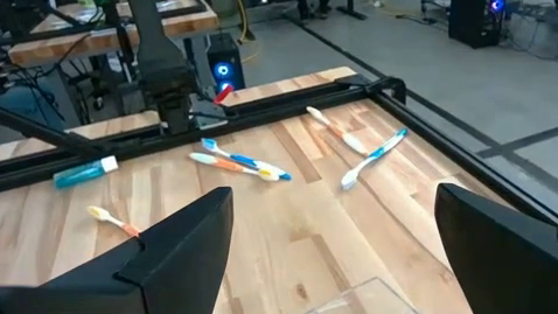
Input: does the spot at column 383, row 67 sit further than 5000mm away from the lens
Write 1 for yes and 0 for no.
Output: 0
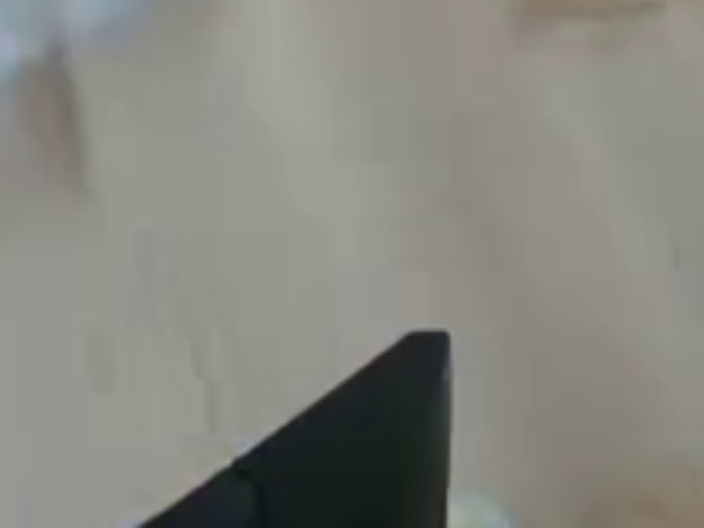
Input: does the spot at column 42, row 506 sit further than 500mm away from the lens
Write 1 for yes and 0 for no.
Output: 0
